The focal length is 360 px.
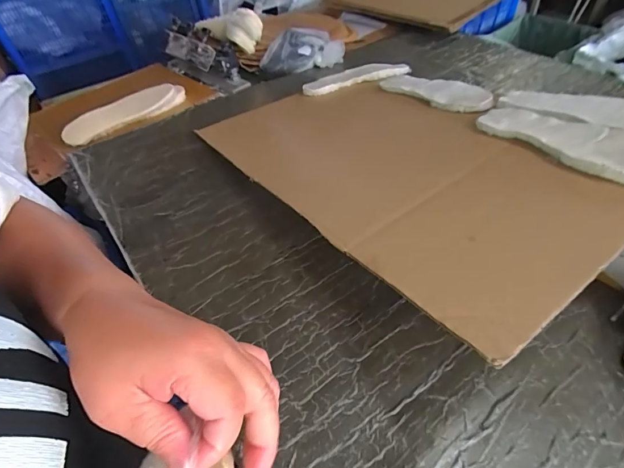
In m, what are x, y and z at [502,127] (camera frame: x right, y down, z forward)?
(0.316, -0.176, 0.578)

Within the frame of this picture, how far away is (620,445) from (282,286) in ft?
1.462

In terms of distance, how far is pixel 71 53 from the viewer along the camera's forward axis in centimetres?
222.7

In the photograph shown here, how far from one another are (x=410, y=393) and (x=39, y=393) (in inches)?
14.57

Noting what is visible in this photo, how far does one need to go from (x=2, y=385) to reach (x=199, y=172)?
0.614 meters

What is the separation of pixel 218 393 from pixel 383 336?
33.6 centimetres

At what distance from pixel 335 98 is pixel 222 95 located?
1.069ft

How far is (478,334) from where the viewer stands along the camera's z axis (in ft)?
1.075

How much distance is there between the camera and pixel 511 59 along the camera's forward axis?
1008mm

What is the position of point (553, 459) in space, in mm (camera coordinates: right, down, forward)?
(259, 241, 372)

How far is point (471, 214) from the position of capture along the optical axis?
0.462 metres

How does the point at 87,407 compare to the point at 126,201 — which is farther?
the point at 126,201

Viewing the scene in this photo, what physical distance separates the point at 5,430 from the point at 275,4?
1.764m

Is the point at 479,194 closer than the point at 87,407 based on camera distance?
No

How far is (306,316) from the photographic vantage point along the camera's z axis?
0.513 metres

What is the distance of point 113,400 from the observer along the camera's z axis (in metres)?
0.187

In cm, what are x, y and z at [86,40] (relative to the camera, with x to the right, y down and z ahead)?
(-136.8, -117.5, 223.1)

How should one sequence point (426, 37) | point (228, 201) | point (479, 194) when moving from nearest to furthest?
1. point (479, 194)
2. point (228, 201)
3. point (426, 37)

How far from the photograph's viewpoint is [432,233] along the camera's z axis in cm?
45.1

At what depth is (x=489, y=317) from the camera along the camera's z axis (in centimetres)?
33.7

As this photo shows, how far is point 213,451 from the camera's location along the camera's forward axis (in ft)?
0.619

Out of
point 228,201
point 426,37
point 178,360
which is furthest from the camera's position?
point 426,37

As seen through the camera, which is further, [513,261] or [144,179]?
[144,179]
